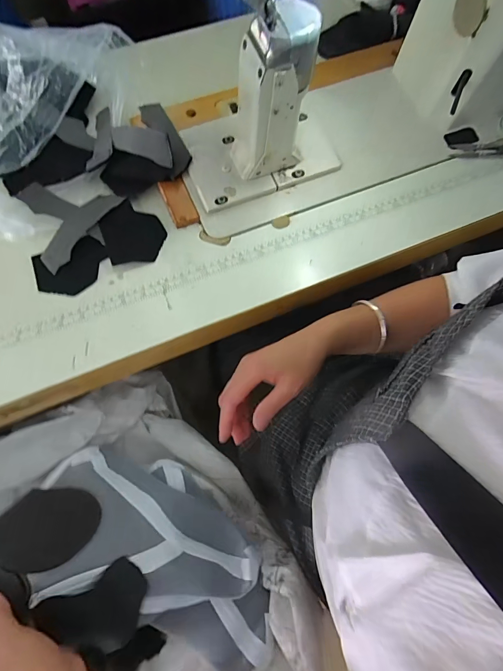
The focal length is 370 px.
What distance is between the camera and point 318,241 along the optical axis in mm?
488

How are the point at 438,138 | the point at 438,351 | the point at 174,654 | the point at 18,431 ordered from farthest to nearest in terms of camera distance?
the point at 438,138 > the point at 18,431 > the point at 174,654 > the point at 438,351

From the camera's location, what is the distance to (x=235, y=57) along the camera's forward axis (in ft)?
1.934

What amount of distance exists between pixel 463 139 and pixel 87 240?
0.557 metres

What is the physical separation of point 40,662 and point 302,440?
340 mm

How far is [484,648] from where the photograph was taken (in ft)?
0.499

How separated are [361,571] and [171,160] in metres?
0.489

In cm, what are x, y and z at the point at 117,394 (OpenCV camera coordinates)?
(-19.0, 8.6, 53.3)

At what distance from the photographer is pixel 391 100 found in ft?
1.811

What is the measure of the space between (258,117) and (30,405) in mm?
413

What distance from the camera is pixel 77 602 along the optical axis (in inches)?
14.23

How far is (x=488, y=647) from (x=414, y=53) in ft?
2.150

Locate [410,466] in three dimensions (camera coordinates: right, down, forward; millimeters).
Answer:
(103, 85, 232)

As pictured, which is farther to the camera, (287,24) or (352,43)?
(352,43)

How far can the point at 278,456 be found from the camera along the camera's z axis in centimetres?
49.4

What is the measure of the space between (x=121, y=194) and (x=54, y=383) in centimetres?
26.5

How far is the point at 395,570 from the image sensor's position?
0.669 ft

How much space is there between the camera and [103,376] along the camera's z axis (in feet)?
1.457

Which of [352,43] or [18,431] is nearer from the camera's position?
[18,431]

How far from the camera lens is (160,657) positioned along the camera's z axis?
16.54 inches

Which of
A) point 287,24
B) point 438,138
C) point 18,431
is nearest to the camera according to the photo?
point 287,24

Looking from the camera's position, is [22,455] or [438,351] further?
[22,455]

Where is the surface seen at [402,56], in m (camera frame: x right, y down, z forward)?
(0.217, -0.395, 0.539)
